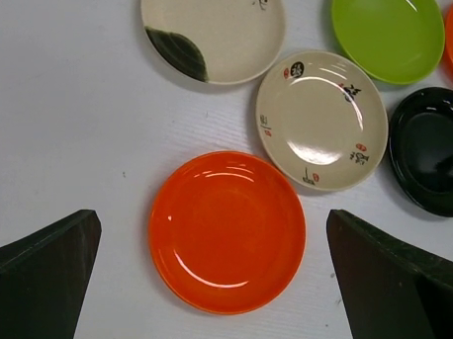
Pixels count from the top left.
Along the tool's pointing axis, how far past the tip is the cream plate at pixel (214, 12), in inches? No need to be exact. 12 inches
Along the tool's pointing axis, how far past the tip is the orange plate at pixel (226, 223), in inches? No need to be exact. 5 inches
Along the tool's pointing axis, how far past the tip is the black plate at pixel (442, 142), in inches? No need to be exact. 9 inches
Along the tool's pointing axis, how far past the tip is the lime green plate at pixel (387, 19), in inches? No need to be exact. 14 inches
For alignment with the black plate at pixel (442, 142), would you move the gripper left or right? right
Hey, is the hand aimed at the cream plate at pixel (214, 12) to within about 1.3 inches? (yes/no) no
